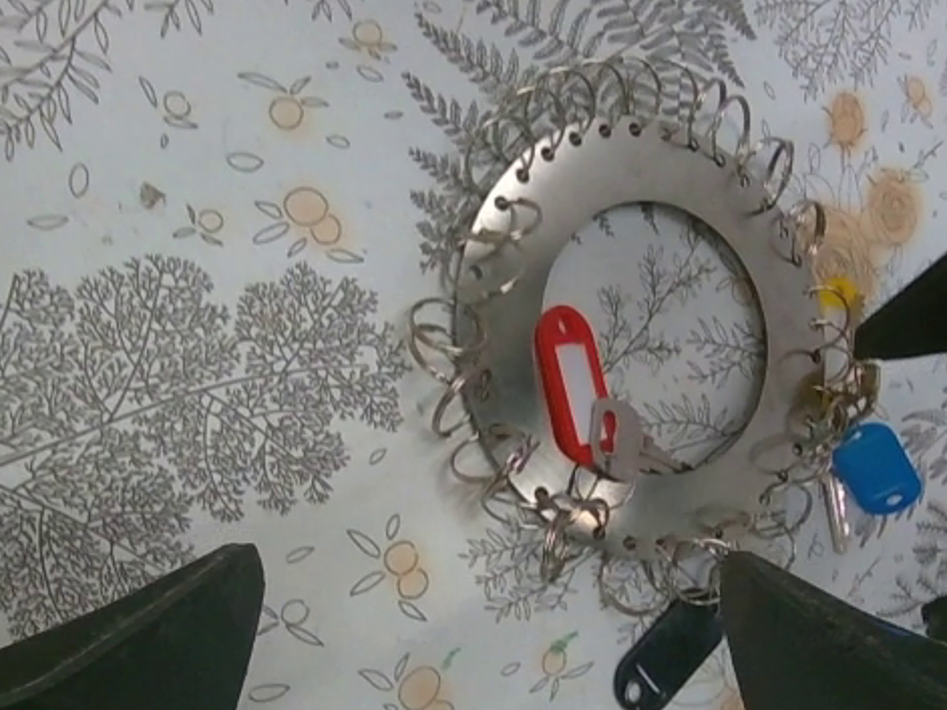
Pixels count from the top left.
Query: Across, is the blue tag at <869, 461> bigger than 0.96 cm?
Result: yes
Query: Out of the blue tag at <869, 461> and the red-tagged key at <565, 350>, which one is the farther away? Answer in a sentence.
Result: The blue tag is further away.
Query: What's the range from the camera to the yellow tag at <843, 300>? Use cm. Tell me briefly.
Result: Roughly 27.8 cm.
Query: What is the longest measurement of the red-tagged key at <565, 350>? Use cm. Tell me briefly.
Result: Around 4.8 cm long.
